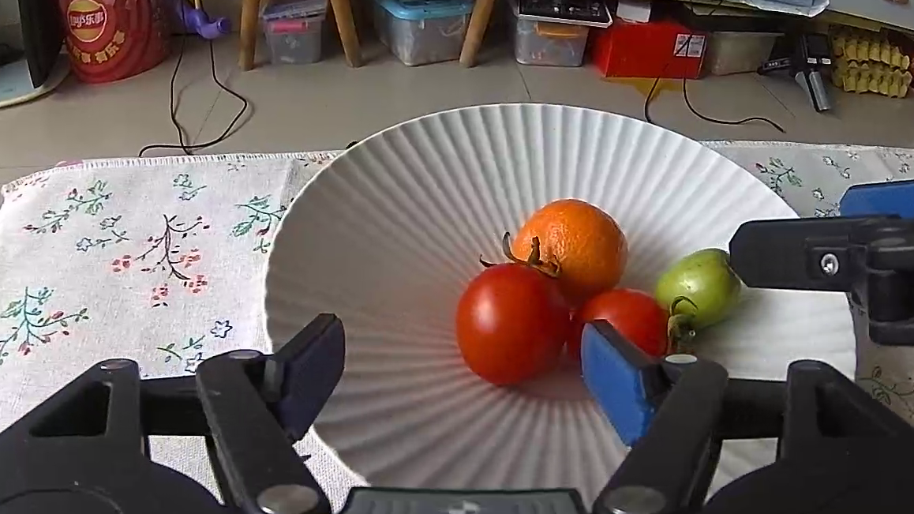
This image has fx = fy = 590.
Operator: In the camera image, the green fruit at (702, 289) is present on which side of the large red tomato at (513, 317): right or left?
(A) right
(B) left
Robot: (A)
Operator: In the horizontal range covered by the green fruit at (702, 289) and the large red tomato at (513, 317), is the green fruit at (702, 289) at the left or right end?
(A) right
(B) left
Robot: (A)
